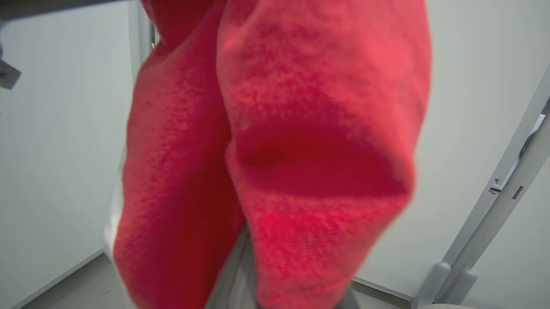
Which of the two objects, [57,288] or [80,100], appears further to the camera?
[57,288]

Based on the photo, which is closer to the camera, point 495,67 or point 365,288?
point 495,67

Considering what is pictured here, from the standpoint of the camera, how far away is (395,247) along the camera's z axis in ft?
1.973

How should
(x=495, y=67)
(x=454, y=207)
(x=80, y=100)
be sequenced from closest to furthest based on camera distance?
(x=495, y=67) < (x=80, y=100) < (x=454, y=207)

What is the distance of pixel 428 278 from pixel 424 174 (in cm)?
32.4

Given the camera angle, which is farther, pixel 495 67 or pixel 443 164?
pixel 443 164

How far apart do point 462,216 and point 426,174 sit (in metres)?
0.148

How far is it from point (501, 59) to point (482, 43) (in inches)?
2.03

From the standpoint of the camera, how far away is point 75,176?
1.625 feet

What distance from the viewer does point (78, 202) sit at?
51.6 cm

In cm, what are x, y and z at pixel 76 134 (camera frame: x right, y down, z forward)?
(-46.3, -4.7, 47.3)

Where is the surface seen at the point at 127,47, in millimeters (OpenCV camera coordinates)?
(-381, -276, 528)

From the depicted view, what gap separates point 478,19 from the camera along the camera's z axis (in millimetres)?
393

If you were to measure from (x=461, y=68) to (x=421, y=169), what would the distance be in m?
0.242

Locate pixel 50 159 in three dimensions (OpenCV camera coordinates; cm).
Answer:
(-49.2, 1.2, 43.6)

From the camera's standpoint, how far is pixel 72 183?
0.493m

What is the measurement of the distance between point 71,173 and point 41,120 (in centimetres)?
14.2

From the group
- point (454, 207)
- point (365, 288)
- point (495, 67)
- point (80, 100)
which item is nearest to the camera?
point (495, 67)

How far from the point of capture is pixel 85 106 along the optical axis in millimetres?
475

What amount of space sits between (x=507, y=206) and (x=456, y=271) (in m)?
0.222

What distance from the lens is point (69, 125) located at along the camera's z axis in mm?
455

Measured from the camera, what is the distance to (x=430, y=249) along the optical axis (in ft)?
1.868

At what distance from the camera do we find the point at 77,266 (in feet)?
1.810
